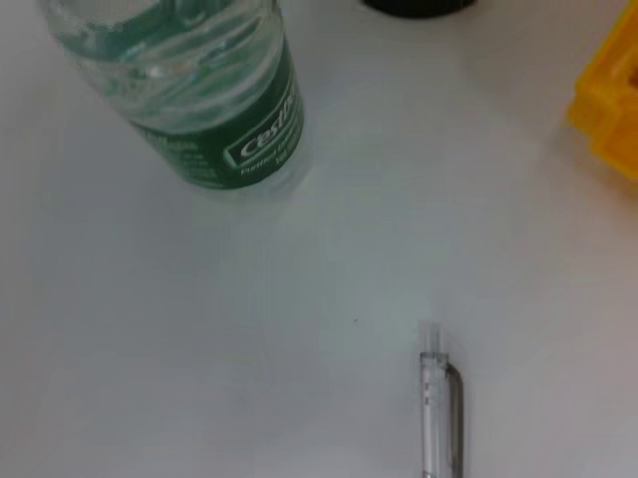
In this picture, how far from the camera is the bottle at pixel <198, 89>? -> 169 millimeters
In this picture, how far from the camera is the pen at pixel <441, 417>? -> 235 millimeters
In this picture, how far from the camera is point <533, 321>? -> 242 millimeters
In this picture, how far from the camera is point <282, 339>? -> 249 millimeters
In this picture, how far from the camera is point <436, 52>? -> 273 millimeters
